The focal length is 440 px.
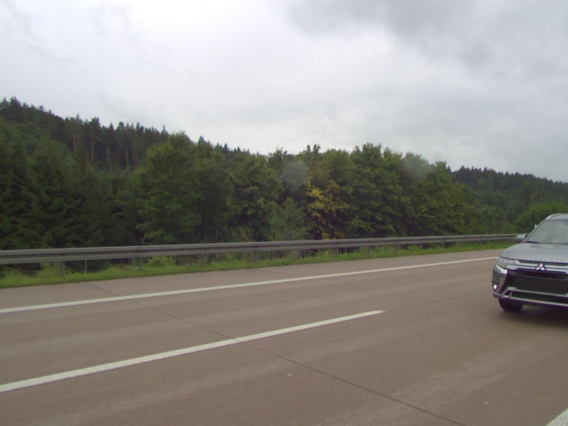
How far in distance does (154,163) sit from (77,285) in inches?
1371

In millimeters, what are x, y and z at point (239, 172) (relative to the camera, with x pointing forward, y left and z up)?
(44271, 4391, 3832)

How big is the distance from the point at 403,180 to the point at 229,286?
59815 millimetres

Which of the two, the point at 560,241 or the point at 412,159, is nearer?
the point at 560,241

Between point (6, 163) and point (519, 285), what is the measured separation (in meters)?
43.9

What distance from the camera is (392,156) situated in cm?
6688

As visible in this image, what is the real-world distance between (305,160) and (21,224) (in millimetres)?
36247

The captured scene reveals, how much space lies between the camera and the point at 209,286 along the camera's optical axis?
986cm

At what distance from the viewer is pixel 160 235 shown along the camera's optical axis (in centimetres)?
4550

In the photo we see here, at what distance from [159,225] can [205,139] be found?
13.1 meters

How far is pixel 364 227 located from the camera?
6203cm

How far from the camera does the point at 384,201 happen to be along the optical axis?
6206cm

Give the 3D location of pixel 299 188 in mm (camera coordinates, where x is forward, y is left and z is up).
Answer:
(52049, -1814, 2789)

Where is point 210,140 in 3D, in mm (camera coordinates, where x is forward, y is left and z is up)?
(52189, 8551, 8235)

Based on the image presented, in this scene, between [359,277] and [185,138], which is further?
[185,138]

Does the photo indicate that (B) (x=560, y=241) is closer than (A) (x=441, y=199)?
Yes

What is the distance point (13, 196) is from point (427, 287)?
135 ft

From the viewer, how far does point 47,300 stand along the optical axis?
8.03 metres

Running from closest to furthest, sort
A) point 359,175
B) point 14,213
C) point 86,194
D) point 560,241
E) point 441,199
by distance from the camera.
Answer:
point 560,241 < point 14,213 < point 86,194 < point 359,175 < point 441,199

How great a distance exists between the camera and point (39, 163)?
40.0 metres

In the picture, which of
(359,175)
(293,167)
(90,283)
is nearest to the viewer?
(90,283)

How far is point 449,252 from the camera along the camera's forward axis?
2033cm

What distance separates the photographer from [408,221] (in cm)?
6488
